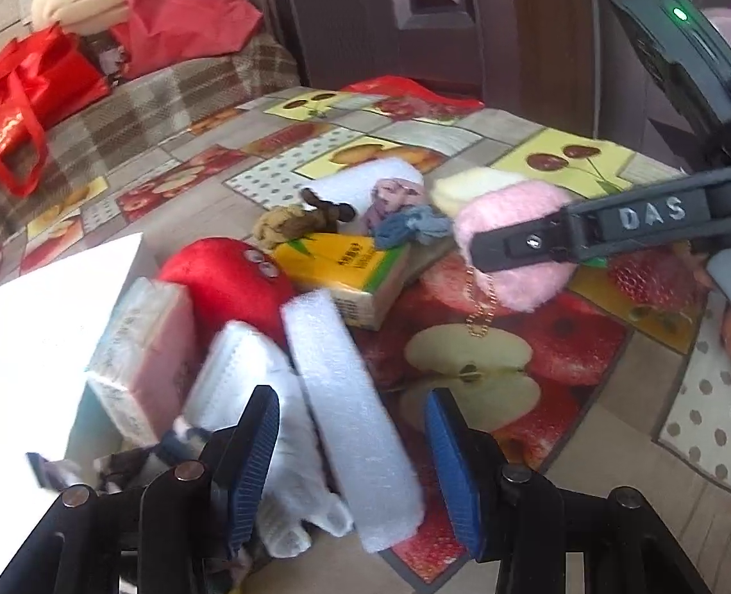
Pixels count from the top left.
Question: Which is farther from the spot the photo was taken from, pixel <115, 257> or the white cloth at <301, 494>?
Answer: pixel <115, 257>

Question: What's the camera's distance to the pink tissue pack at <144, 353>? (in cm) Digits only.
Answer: 12.2

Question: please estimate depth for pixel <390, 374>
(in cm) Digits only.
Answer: 17.9

